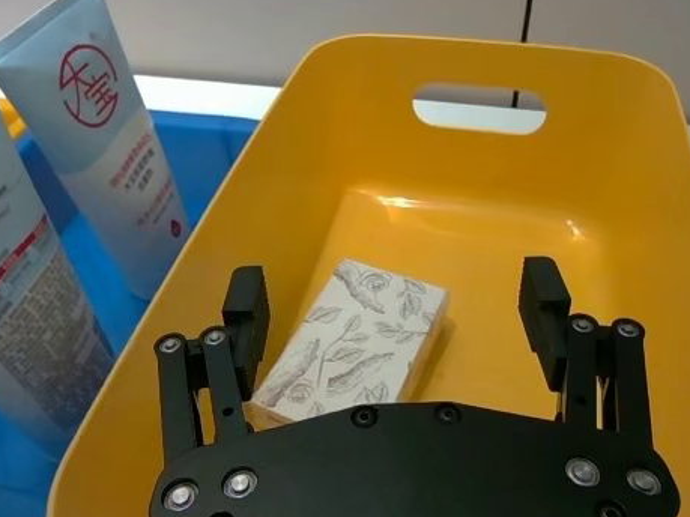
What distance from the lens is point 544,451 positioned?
4.37 inches

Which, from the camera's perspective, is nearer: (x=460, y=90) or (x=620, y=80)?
(x=620, y=80)

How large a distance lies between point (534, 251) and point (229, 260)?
20.0 centimetres

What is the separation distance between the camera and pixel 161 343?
0.157 meters

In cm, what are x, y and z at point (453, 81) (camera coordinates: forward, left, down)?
(32.0, -6.0, -9.8)

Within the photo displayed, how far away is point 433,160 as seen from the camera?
37.7 centimetres

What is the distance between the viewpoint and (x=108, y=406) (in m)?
0.191

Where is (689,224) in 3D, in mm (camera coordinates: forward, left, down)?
(235, -141, -14)

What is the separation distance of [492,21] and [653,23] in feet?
0.381

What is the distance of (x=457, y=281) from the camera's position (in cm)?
35.9

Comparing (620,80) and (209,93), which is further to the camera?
(209,93)

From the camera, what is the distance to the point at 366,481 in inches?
4.29

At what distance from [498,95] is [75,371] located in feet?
1.208

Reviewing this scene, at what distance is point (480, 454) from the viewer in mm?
111

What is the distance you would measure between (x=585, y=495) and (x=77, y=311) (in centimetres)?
22.3

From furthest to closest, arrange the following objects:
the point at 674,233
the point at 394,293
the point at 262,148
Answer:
the point at 394,293 > the point at 262,148 > the point at 674,233

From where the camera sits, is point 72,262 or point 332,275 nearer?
point 332,275

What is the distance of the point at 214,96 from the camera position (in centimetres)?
52.1

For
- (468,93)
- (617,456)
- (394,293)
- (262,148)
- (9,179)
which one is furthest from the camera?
(468,93)

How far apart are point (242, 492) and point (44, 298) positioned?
167mm

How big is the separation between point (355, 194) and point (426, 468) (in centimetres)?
30.6

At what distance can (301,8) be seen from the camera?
465 millimetres

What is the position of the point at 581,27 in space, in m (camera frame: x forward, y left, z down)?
(0.424, -0.177, -0.173)
